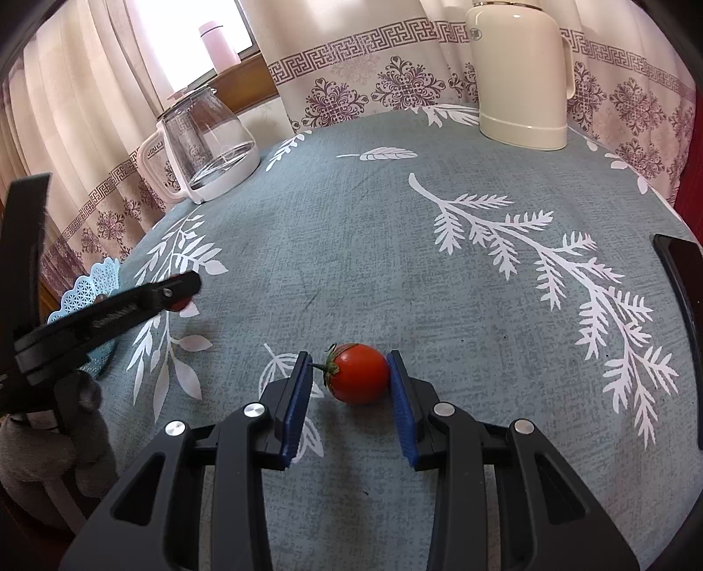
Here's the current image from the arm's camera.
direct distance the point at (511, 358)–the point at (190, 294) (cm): 20.5
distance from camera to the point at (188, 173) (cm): 38.1
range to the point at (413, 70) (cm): 37.2
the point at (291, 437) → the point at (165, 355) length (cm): 17.5
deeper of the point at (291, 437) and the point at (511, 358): point at (511, 358)
